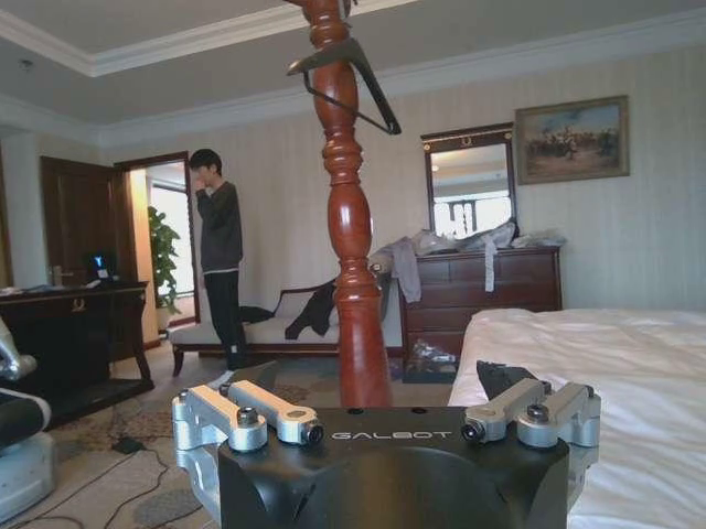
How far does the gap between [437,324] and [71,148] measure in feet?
13.14

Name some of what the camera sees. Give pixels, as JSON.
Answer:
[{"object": "black clothes hanger", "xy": [329, 56]}]

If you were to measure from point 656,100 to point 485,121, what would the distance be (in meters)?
1.24

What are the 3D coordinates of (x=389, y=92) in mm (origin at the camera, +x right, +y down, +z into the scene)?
(305, -1567, 3809)

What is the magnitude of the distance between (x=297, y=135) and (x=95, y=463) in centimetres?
306.8

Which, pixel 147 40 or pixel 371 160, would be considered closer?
pixel 147 40

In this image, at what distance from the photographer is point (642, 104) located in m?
3.29

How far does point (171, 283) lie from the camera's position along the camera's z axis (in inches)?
221.20

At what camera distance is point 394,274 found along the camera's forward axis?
3332 mm

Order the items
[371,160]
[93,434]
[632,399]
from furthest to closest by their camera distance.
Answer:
1. [371,160]
2. [93,434]
3. [632,399]

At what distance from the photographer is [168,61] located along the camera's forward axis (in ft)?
10.84

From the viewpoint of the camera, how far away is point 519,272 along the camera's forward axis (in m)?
3.12

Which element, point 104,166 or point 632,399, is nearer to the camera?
point 632,399

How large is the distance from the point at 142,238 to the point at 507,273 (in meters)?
3.98

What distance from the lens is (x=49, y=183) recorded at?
3.98 m

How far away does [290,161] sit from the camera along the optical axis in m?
4.11

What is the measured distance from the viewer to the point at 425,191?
3.76 metres

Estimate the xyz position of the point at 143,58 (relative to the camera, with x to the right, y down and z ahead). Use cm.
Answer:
(-162.0, -162.2, 330.4)
